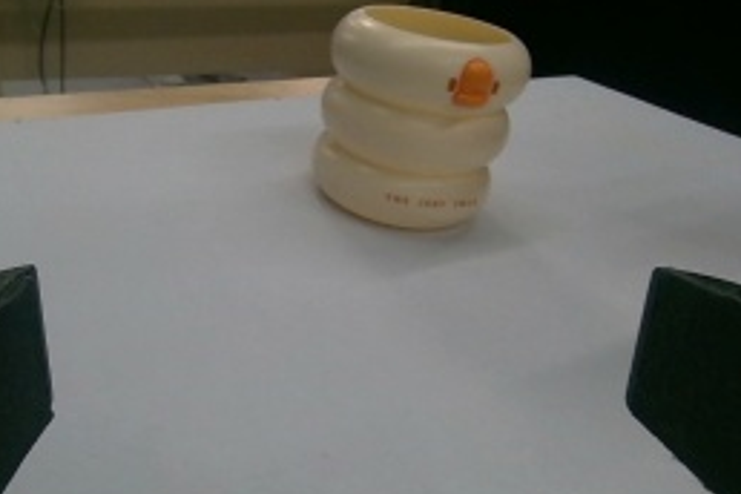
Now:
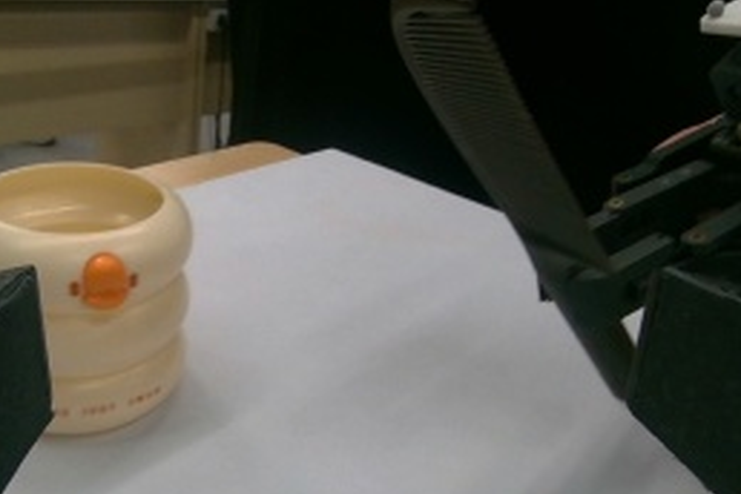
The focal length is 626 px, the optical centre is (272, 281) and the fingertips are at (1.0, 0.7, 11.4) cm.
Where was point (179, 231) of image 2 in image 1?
[526, 59]
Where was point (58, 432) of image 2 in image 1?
[387, 222]
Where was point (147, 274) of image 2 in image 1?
[506, 85]
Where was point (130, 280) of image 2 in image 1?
[493, 86]
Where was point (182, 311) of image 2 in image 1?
[502, 145]
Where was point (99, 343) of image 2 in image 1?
[439, 146]
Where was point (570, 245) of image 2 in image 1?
out of view
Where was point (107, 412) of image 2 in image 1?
[437, 207]
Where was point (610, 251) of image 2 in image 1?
out of view
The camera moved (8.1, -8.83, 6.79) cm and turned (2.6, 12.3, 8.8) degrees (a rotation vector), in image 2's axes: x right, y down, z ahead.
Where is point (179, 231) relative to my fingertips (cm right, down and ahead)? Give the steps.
In image 1: (526, 59)
Lens distortion: small
With the camera's turn undone = (526, 59) rotated by (-2.6, -12.3, -8.8) degrees = (346, 78)
Shift in x = 346 - 179 = 167 px
Pixels from centre = 346 - 272 = 74 px
Depth = (focal length × move right - pixels from centre × move ahead) / shift = (626 × 8.1 - 74 × 6.79) / 167 = (5070.6 - 502.46) / 167 = 4568.14 / 167 = 27.4 cm
Right of the camera = (x - centre x) × depth / focal length = (179 - 272) × 27.4 / 626 = -4.1 cm
Down from the camera = (y - centre y) × depth / focal length = (231 - 281) × 27.4 / 626 = -2.2 cm
Offset = (right, down, depth) - fingertips = (-4.1, -2.2, 27.4) - (1.0, 0.7, 11.4) = (-5.1, -2.9, 16.0) cm
Between the fingers? no
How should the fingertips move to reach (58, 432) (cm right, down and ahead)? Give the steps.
In image 1: (387, 222)
Lens distortion: small
With the camera's turn undone = (387, 222) rotated by (-2.6, -12.3, -8.8) degrees = (244, 245)
Shift in y = 245 - 432 = -187 px
Pixels from centre = 245 - 281 = -36 px
Depth = (focal length × move down - pixels from centre × move ahead) / shift = (626 × (-8.83) - (-36) × 6.79) / (-187) = (-5527.58 - (-244.44)) / (-187) = -5283.14 / (-187) = 28.3 cm
Right of the camera = (x - centre x) × depth / focal length = (58 - 272) × 28.3 / 626 = -9.7 cm
Down from the camera = (y - centre y) × depth / focal length = (432 - 281) × 28.3 / 626 = 6.8 cm
Offset = (right, down, depth) - fingertips = (-9.7, 6.8, 28.3) - (1.0, 0.7, 11.4) = (-10.7, 6.1, 16.9) cm
Between the fingers? no
